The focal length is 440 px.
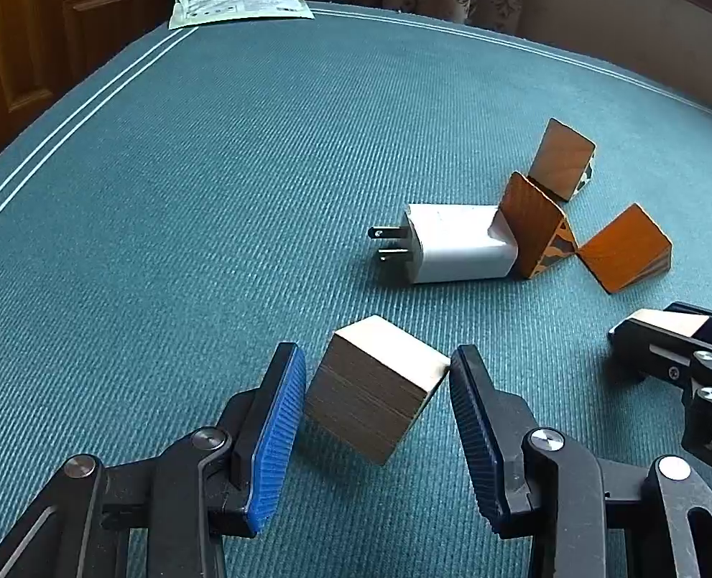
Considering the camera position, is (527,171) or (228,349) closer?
(228,349)

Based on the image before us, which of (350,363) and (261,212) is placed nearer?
(350,363)

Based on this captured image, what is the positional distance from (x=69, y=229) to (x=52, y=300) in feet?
0.139

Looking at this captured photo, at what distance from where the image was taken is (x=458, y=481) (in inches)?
5.07

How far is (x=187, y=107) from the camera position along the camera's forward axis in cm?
25.2

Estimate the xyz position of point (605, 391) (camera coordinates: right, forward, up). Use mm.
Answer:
(97, 152, -43)

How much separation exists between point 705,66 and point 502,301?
0.599 meters

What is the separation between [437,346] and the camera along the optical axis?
0.161m

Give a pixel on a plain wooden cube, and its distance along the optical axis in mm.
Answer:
(377, 385), 114 mm

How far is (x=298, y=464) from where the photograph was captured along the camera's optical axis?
12.9cm

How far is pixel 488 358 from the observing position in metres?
0.159

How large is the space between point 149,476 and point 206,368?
7.2 centimetres

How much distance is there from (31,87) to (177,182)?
0.839m

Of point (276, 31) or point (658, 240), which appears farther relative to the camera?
point (276, 31)

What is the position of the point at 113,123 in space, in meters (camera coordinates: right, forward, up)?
(-0.154, 0.234, 0.099)

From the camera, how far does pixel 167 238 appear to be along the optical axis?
0.181m

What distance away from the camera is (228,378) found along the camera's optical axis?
0.144 meters

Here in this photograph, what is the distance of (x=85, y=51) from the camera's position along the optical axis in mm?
709
